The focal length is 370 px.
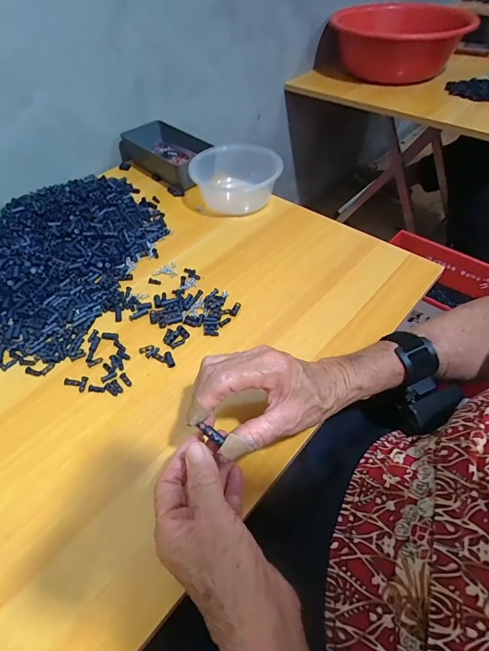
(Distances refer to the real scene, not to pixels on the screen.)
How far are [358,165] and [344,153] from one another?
104mm

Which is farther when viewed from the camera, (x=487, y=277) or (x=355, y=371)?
(x=487, y=277)

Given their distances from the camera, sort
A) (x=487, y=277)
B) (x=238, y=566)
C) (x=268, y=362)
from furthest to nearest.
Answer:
(x=487, y=277) > (x=268, y=362) > (x=238, y=566)

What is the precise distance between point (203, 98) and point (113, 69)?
22.9cm

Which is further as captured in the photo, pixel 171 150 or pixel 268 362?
pixel 171 150

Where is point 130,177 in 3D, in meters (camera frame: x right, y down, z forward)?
(-0.213, -0.276, 0.678)

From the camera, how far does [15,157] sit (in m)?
0.570

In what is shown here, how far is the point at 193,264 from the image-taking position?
0.506m

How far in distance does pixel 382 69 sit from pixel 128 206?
0.768 meters

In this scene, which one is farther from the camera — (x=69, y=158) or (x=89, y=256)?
(x=69, y=158)

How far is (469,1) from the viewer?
132.5 cm

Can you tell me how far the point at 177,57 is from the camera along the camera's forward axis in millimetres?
711

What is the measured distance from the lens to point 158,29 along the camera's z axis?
64.9 centimetres

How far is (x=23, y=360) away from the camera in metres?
0.411

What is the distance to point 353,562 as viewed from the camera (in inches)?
10.13

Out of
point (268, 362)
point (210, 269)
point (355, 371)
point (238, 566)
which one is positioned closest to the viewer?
point (238, 566)

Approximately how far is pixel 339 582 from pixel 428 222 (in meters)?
1.356

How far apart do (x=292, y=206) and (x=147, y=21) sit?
408 mm

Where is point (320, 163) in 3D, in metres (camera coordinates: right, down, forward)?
(0.280, -0.599, 1.345)

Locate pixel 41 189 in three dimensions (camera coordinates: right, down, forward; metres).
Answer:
(-0.336, -0.226, 0.605)

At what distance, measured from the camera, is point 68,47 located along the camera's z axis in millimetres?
561

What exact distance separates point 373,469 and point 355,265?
0.940ft

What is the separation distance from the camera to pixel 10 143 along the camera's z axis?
556 millimetres
